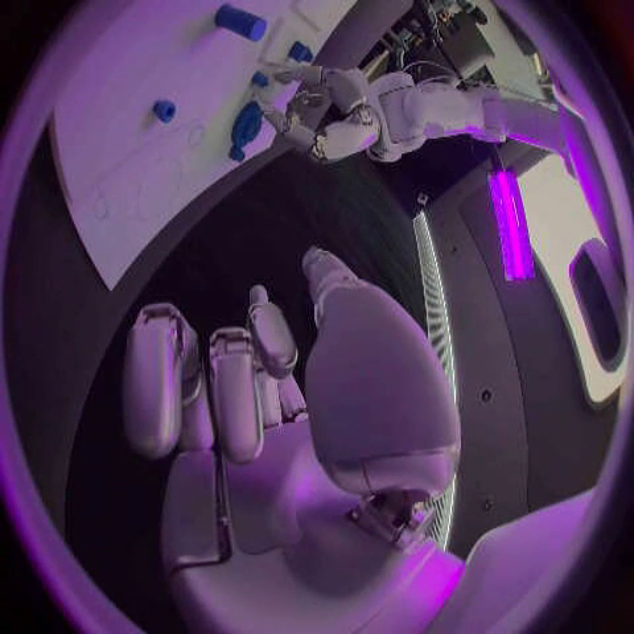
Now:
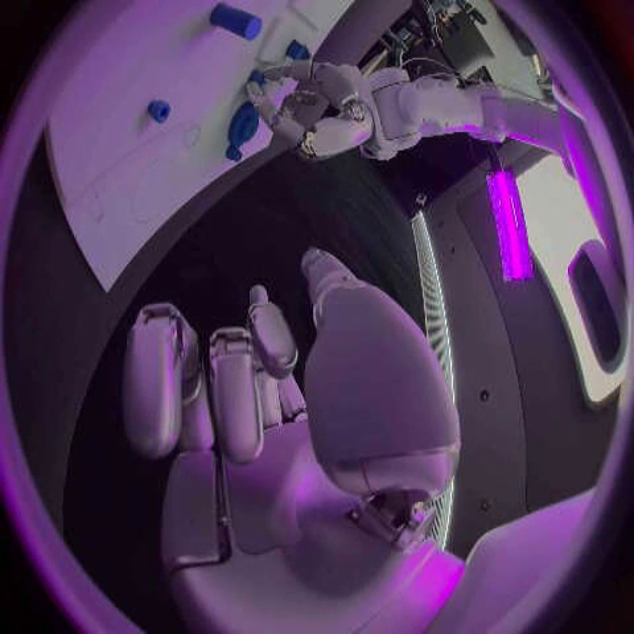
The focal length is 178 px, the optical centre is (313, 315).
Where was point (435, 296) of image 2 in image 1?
[436, 294]
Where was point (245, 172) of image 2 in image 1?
[247, 172]
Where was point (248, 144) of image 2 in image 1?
[251, 145]
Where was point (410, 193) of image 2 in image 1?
[410, 193]
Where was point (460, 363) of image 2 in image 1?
[461, 362]
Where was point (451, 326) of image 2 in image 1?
[452, 325]
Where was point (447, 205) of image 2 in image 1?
[448, 204]
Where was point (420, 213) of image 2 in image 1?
[421, 213]
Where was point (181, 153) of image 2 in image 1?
[185, 153]
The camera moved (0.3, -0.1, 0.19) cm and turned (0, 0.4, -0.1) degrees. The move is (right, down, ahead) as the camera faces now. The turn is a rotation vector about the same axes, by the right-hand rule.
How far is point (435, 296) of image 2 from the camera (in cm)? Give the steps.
In image 1: (436, 294)
Lens distortion: too large to triangulate
Depth by eye ≈ 173.0 cm
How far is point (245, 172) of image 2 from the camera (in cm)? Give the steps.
In image 1: (247, 172)
Lens distortion: too large to triangulate
Depth by eye ≈ 36.2 cm
